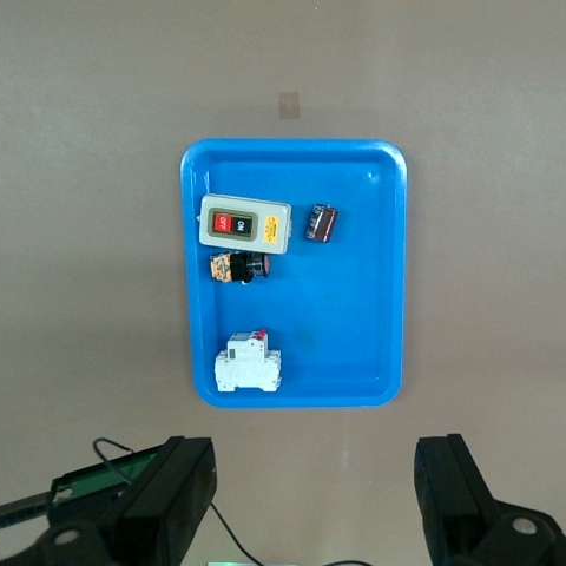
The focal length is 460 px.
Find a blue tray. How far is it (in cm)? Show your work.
Location: (329, 303)
Opposite edges: (293, 139), (293, 406)
Size in pixels = 406 - 139 = 267 px
Real size ≈ 32.8 cm
Distance = focal length * real size / size in pixels = 460 * 32.8 / 267 = 56.5 cm
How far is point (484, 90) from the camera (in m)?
0.545
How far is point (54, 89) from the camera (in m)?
0.529
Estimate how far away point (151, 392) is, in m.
0.609
